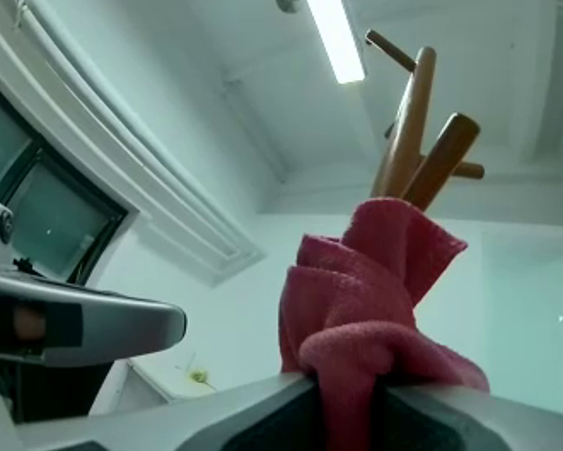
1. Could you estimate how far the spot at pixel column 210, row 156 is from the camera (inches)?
95.2 inches
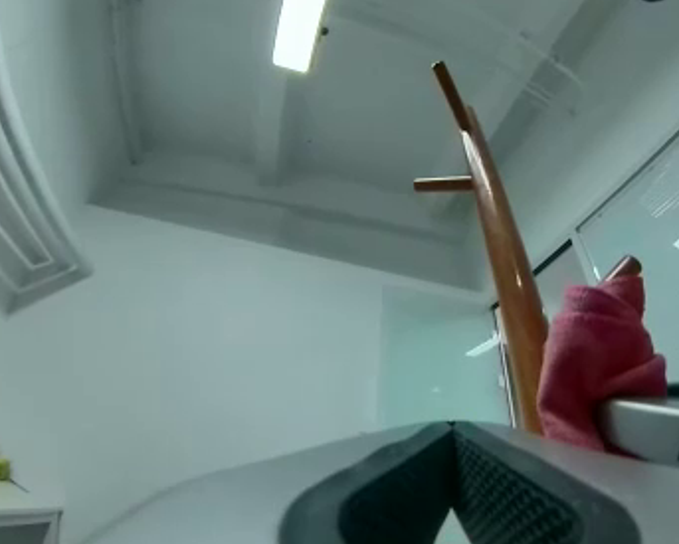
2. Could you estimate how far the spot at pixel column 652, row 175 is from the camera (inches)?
32.7 inches
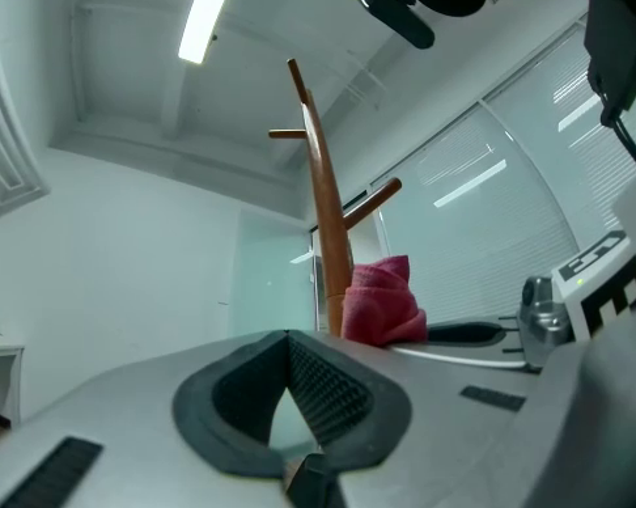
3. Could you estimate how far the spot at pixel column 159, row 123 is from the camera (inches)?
62.5 inches
